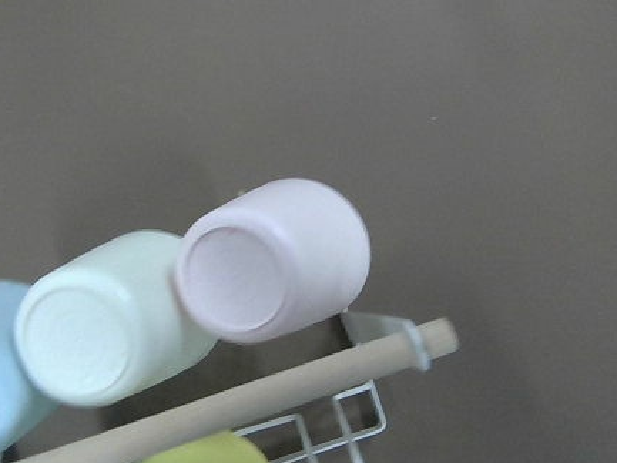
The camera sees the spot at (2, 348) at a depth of 253 mm.
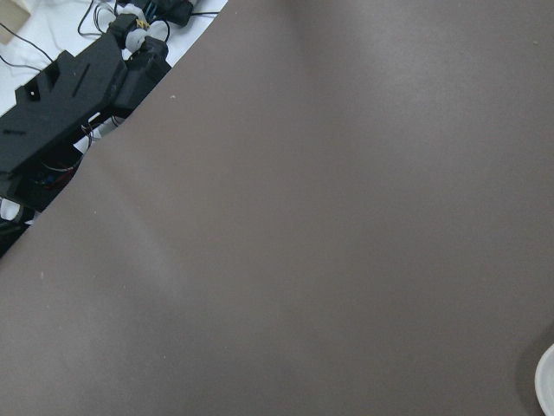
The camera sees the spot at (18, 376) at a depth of 468 mm.
